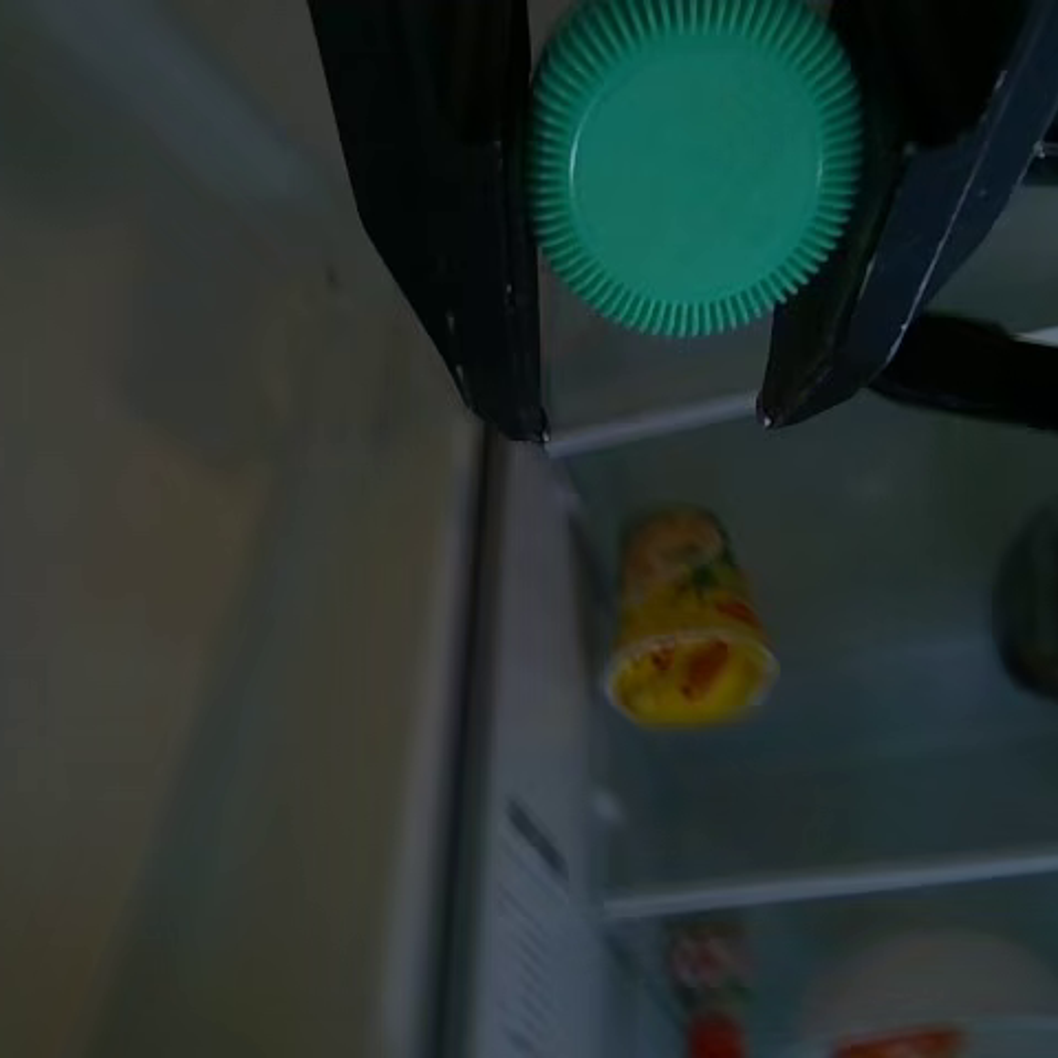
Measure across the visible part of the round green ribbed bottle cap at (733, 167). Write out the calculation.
True size: about 2.6 cm
Endpoints: (530, 167), (856, 167)
Size in pixels = 856 - 530 = 326 px
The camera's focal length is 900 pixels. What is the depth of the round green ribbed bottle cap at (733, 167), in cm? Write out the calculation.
Distance from the camera = focal length * true size / size in pixels = 900 * 2.6 / 326 = 7.2 cm
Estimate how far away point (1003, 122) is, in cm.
6.6
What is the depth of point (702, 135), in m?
0.07
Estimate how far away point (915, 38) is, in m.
0.07
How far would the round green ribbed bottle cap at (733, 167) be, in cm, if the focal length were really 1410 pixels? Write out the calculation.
Distance from the camera = focal length * true size / size in pixels = 1410 * 2.6 / 326 = 11.2 cm
